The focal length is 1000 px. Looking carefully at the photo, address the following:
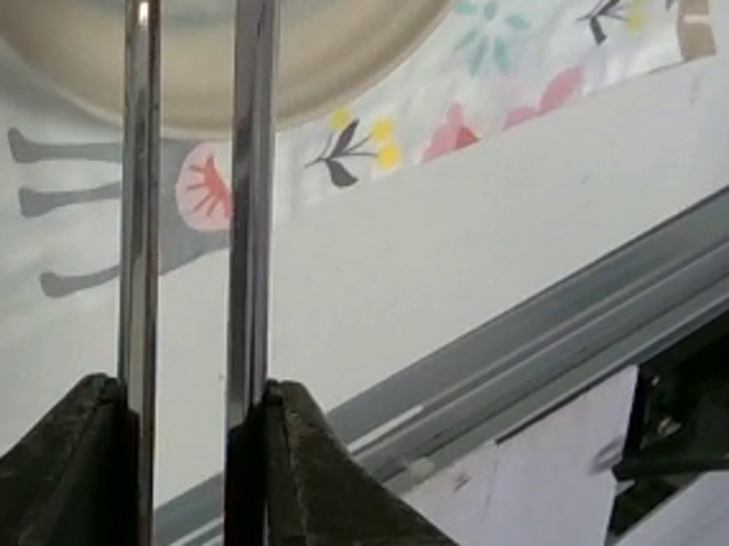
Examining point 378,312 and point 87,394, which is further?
point 378,312

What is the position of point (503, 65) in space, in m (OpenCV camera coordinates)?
(0.045, -0.069, 0.343)

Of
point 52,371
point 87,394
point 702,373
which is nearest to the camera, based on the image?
point 87,394

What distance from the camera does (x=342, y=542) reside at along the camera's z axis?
0.085 m

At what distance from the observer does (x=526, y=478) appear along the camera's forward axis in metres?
0.452

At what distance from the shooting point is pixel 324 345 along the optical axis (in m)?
0.338

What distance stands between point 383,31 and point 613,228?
18.0 cm

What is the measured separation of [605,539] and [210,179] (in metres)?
0.349

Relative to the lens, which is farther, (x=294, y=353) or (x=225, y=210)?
(x=294, y=353)

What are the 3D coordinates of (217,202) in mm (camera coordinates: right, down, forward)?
(-42, -20, 282)

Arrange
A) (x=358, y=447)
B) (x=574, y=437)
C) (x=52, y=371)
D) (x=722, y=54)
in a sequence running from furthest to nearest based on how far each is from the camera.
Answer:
(x=574, y=437), (x=722, y=54), (x=358, y=447), (x=52, y=371)

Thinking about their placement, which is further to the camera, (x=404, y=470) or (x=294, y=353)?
(x=404, y=470)

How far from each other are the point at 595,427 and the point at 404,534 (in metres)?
0.402

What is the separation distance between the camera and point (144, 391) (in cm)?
13.3

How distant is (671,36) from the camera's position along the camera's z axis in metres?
0.400

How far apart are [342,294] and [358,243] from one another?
18 mm

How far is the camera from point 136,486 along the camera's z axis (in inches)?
5.02

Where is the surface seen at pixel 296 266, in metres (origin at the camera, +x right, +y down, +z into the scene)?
(-0.022, -0.002, 0.314)

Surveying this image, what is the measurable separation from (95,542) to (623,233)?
0.353 meters

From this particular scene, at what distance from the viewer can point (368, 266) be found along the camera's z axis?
33.7cm

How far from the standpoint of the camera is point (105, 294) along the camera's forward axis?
268 millimetres

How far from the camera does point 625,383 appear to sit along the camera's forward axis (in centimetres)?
47.6

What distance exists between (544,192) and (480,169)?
0.041 metres
